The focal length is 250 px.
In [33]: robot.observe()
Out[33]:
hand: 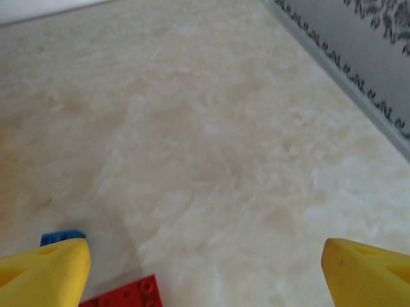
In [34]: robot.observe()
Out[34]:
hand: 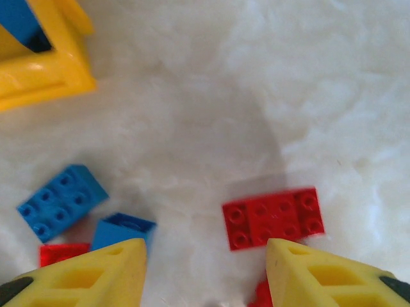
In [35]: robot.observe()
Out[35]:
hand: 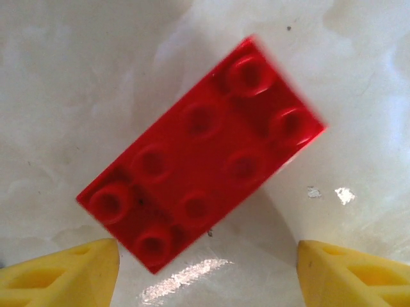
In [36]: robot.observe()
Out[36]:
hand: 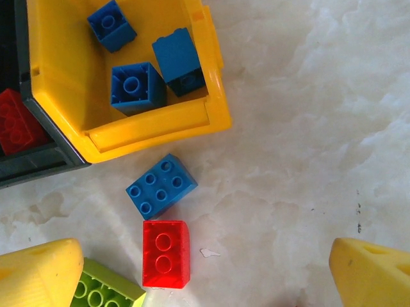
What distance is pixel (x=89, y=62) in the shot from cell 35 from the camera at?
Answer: 3.3 inches
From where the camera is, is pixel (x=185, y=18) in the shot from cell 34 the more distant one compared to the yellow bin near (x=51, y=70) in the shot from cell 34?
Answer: Yes
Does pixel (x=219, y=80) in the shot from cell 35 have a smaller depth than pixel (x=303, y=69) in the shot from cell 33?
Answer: Yes
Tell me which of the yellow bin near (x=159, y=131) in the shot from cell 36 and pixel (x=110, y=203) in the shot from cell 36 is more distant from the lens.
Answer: Pixel (x=110, y=203) in the shot from cell 36
